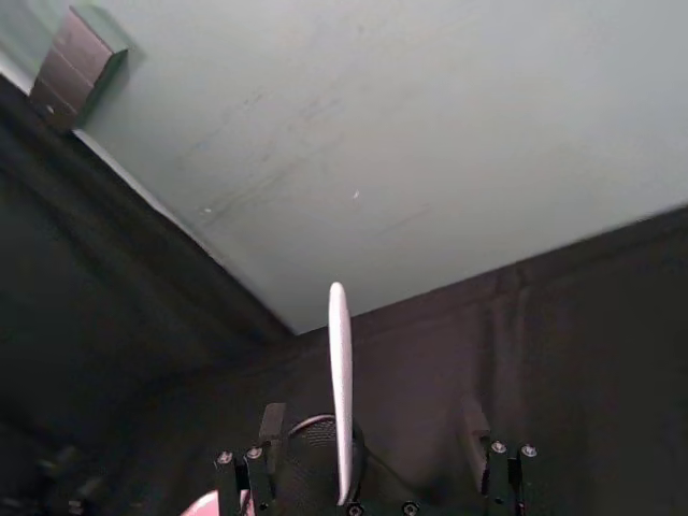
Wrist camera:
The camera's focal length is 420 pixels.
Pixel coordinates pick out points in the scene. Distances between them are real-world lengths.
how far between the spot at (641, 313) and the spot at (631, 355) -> About 3.4 cm
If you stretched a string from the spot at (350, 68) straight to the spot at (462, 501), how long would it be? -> About 58.8 cm
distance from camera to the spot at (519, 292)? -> About 37.9 cm
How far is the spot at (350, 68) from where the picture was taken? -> About 64.7 cm
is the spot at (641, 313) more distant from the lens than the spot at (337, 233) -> No
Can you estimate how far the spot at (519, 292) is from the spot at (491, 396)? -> About 10.1 cm
